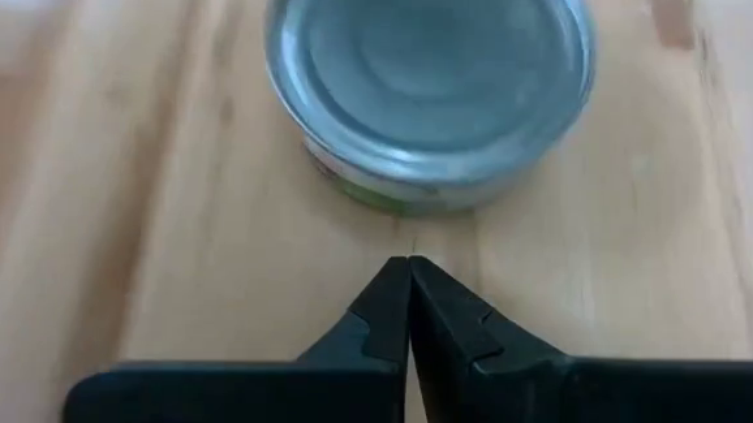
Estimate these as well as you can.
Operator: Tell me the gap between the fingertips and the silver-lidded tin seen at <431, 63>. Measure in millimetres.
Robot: Looks like 55 millimetres.
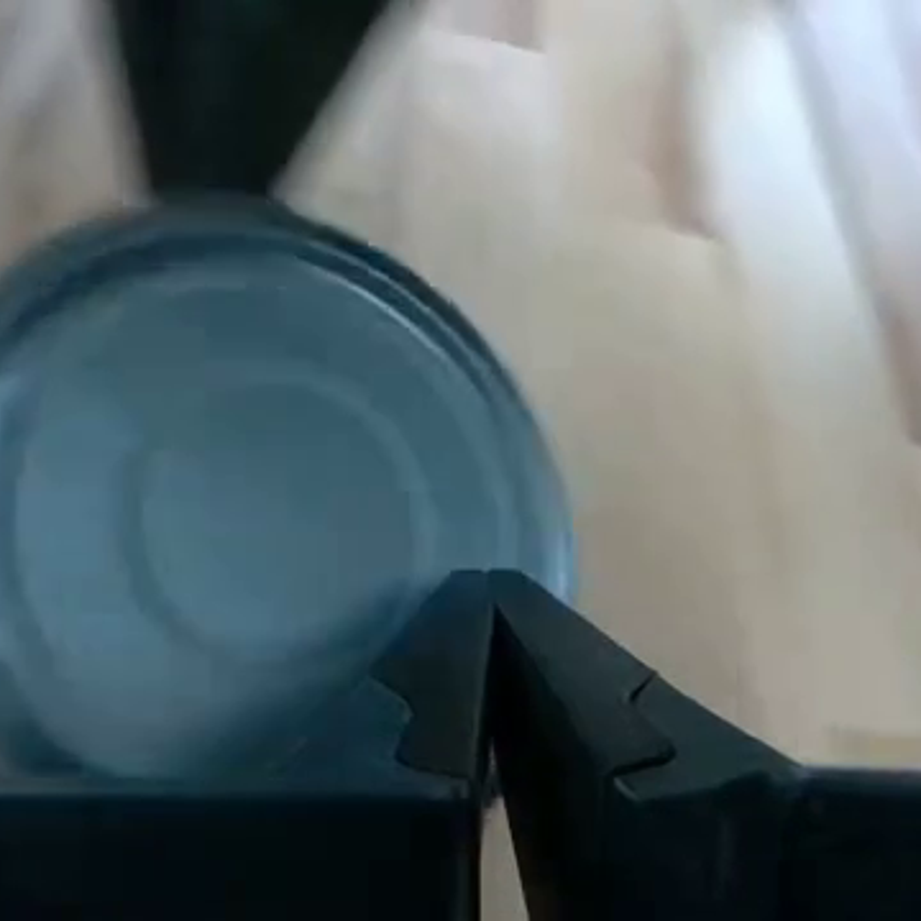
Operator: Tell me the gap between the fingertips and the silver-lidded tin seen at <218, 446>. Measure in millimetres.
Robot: Looks like 48 millimetres.
